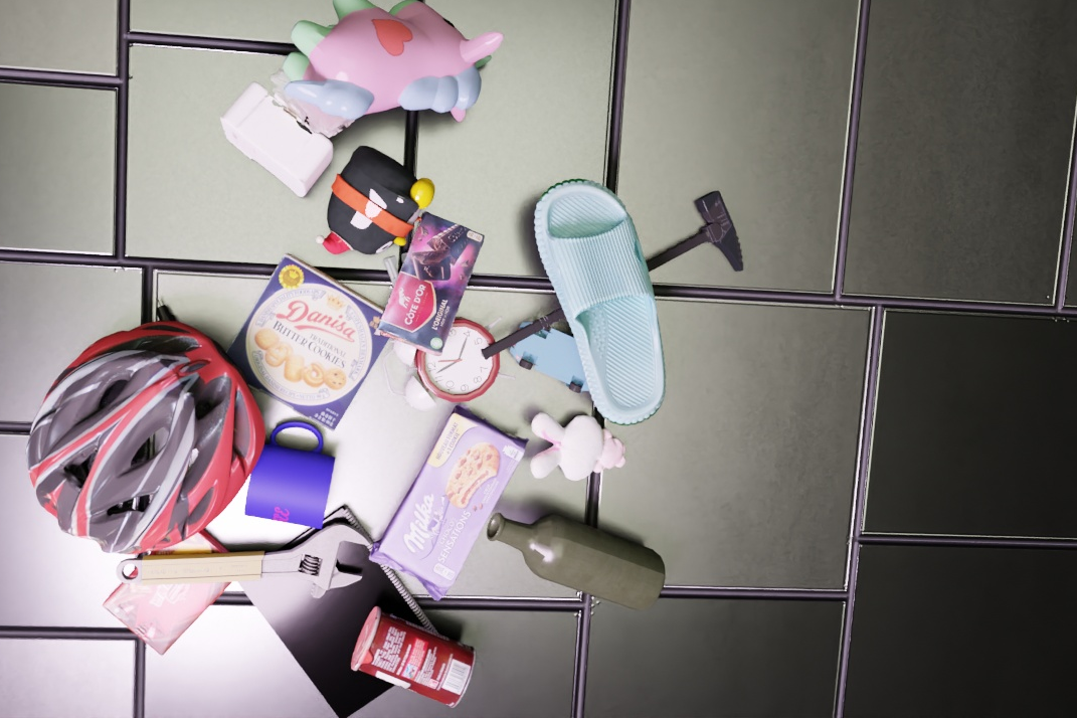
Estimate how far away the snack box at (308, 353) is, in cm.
100.3
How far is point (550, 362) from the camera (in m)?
1.023
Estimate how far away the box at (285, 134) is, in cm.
95.2
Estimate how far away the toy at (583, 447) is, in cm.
104.3
